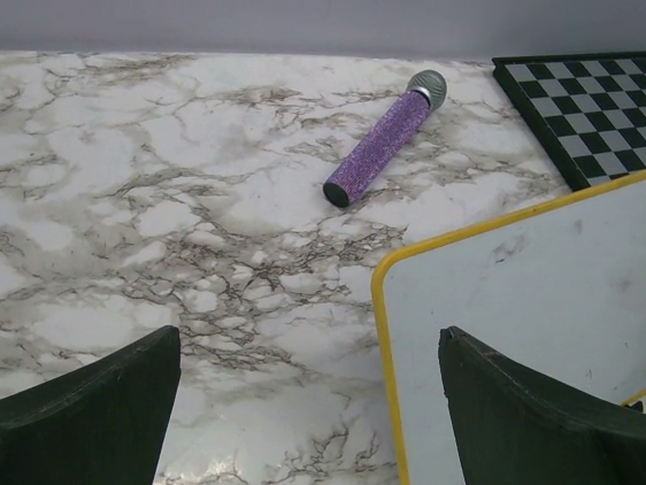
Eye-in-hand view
Determine whether the whiteboard at (568, 282) is positioned to the right of the gripper in the frame. Reply YES or NO.
Answer:
YES.
